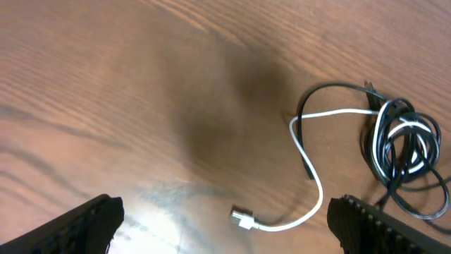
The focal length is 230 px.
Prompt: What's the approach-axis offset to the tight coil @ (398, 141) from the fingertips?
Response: approx. 20.2 cm

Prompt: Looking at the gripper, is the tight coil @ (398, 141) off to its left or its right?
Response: right

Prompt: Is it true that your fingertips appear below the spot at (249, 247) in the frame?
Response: no

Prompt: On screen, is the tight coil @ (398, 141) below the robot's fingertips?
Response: no

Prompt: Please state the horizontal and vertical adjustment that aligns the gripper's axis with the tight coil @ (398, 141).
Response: right: 23.7 cm, down: 8.3 cm

